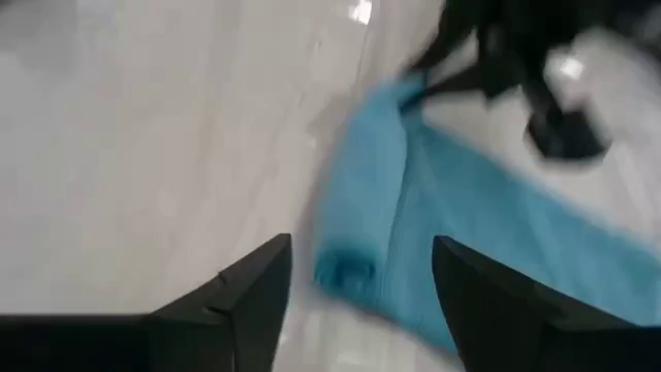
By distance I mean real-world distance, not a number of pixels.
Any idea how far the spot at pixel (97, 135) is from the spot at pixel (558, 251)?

About 11.6 inches, straight-line.

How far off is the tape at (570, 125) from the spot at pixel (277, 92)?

I can't tell, because I don't see any tape.

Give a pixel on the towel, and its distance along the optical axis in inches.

(414, 238), 8.0 inches

